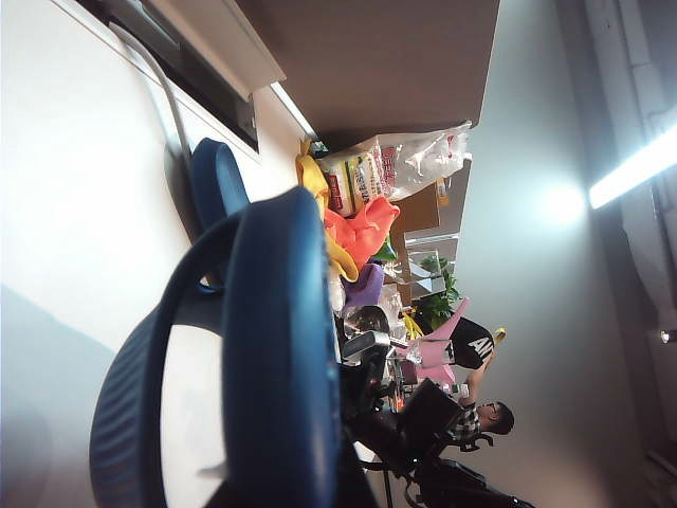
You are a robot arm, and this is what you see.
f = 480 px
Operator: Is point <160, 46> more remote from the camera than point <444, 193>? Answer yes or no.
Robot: no
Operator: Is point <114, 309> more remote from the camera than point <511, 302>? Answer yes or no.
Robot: no
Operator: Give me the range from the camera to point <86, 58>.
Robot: approximately 0.338 meters
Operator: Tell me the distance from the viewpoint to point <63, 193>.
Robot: approximately 0.298 meters
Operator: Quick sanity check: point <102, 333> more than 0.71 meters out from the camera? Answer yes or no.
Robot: no
